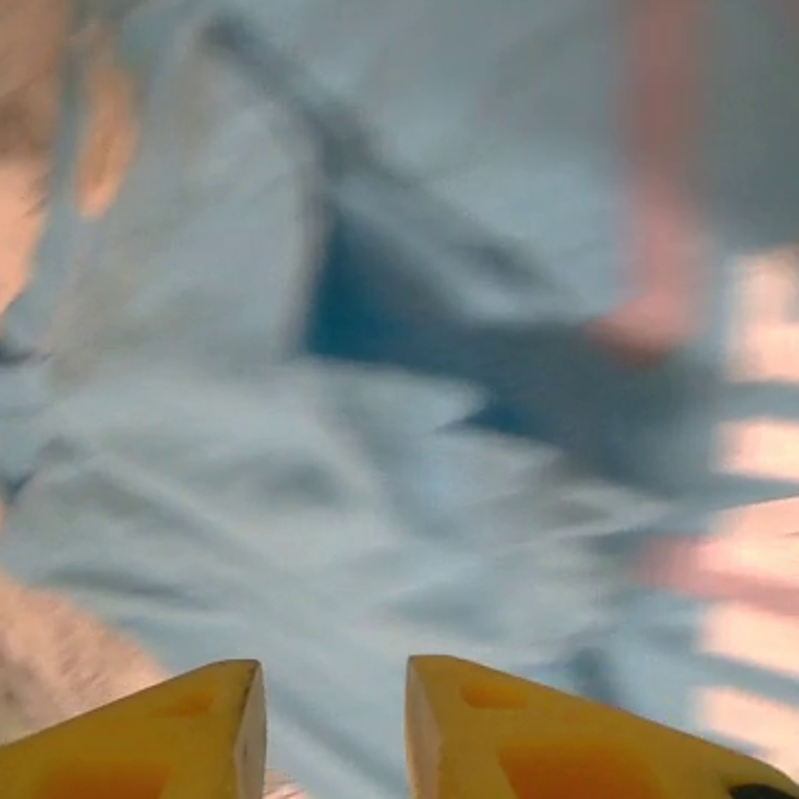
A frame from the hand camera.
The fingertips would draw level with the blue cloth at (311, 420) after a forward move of 11.3 centimeters.
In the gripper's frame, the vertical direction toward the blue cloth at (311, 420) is down.
